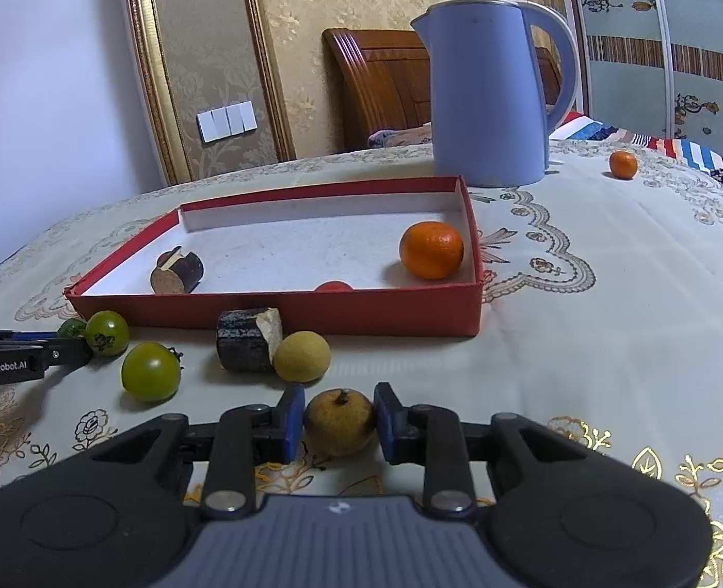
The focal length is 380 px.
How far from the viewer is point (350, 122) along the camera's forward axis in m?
1.252

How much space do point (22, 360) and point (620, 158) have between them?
0.643 m

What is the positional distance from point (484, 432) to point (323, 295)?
127 millimetres

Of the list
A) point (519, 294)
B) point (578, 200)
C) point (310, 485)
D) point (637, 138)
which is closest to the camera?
point (310, 485)

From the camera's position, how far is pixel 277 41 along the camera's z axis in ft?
3.397

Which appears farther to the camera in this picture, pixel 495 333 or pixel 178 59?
pixel 178 59

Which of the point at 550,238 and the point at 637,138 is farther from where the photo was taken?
the point at 637,138

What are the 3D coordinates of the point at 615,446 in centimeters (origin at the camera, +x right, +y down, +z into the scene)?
(10.8, 6.3, 12.6)

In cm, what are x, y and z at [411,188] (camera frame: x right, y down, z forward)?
(4.8, -10.1, 35.6)

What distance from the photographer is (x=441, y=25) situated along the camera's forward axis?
0.366 meters

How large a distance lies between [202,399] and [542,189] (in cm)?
40.0

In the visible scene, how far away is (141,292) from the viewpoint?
12.18 inches

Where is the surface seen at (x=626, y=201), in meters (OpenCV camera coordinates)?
(0.300, -0.104, 0.350)

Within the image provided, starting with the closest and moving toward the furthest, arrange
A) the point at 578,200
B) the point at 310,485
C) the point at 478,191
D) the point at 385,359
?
the point at 310,485 → the point at 385,359 → the point at 578,200 → the point at 478,191

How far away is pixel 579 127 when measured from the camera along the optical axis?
4.910ft

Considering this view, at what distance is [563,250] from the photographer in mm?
275

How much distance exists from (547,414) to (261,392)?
140mm

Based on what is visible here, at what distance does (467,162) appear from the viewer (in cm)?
43.0

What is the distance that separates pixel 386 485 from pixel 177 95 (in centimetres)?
109.9

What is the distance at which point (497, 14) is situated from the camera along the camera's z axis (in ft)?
1.098

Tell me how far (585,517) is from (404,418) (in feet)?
0.201

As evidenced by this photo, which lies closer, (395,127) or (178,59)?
(178,59)

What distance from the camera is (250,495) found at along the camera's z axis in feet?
0.189
